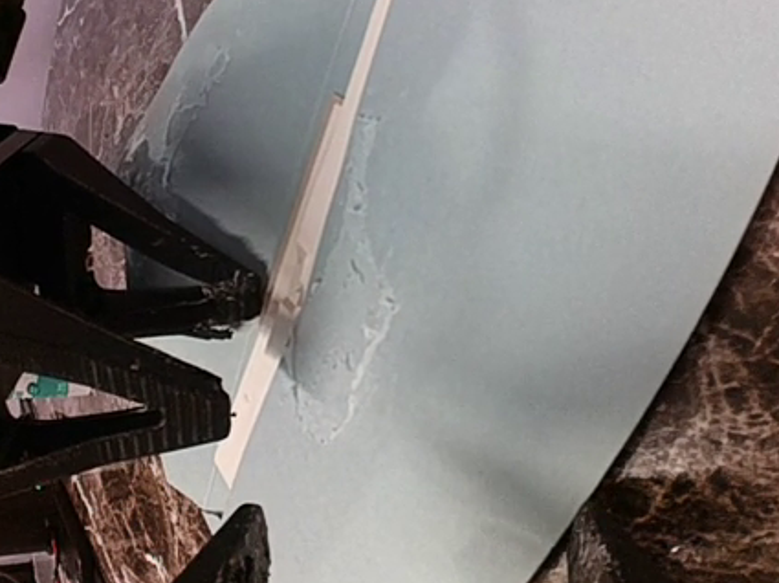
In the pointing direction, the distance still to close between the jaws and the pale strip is 7.6cm.
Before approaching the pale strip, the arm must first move 3.0cm left and 1.4cm up.
